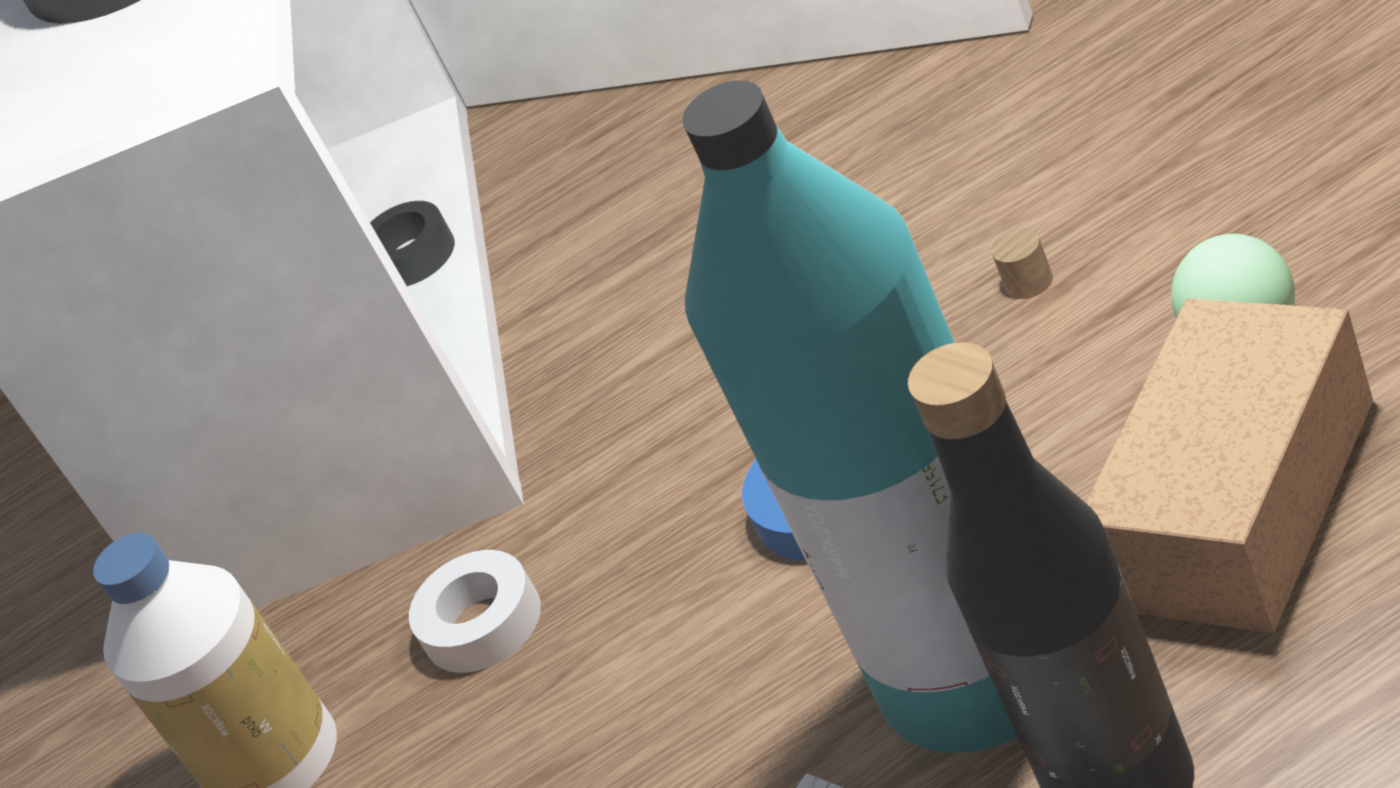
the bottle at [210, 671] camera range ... 45.8 inches
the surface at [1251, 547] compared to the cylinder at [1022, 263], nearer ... the surface at [1251, 547]
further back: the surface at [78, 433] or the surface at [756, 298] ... the surface at [78, 433]
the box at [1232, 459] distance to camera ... 42.6 inches
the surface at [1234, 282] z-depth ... 45.9 inches
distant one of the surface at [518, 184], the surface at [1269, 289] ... the surface at [518, 184]
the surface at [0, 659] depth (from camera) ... 54.0 inches
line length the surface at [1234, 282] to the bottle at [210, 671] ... 18.9 inches
